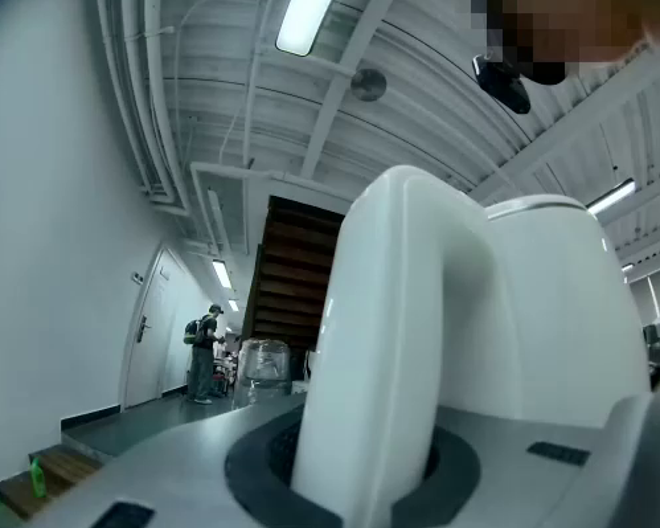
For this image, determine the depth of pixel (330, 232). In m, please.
2.49 meters
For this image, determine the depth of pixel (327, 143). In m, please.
1.72 meters
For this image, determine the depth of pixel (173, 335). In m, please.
2.81 meters
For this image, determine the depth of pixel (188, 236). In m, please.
2.83 meters
